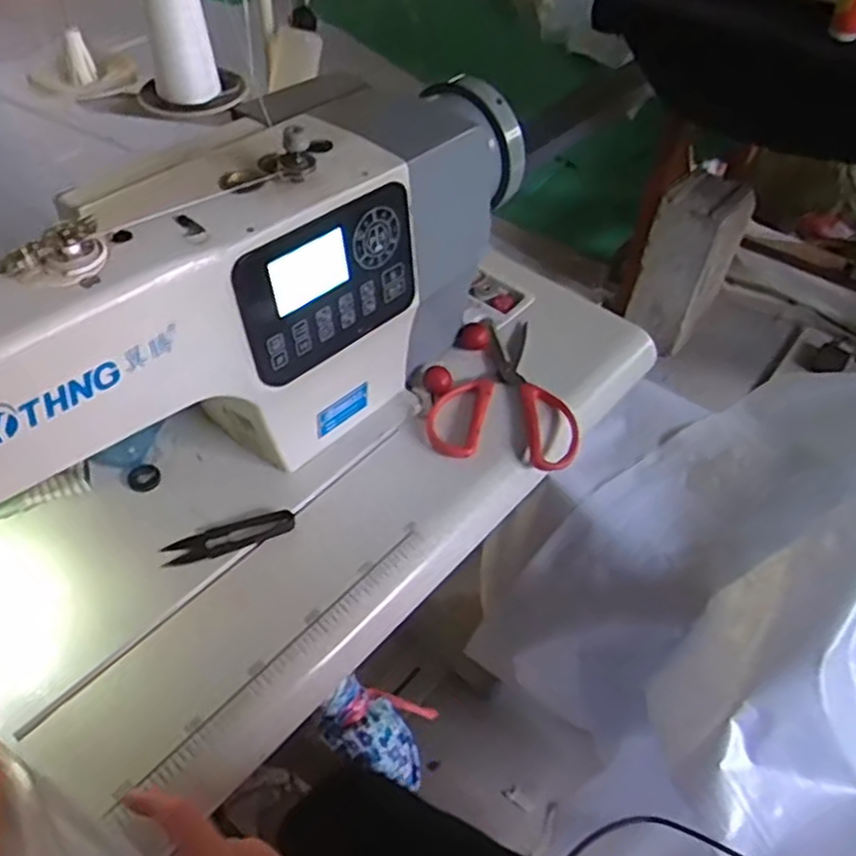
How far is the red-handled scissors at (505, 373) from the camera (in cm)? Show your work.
Opposite edges: (424, 429), (580, 430)
True size across the line of sight: about 14.5 cm
Size in pixels = sqrt((580 - 424)^2 + (430 - 429)^2) = 156 px
Focal length: about 730 px
Distance from the camera = focal length * true size / size in pixels = 730 * 14.5 / 156 = 67.9 cm
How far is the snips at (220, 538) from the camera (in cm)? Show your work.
Opposite edges: (164, 563), (295, 522)
True size across the line of sight: about 10.5 cm
Size in pixels = sqrt((295 - 164)^2 + (563 - 522)^2) = 137 px
Distance from the camera = focal length * true size / size in pixels = 730 * 10.5 / 137 = 55.9 cm
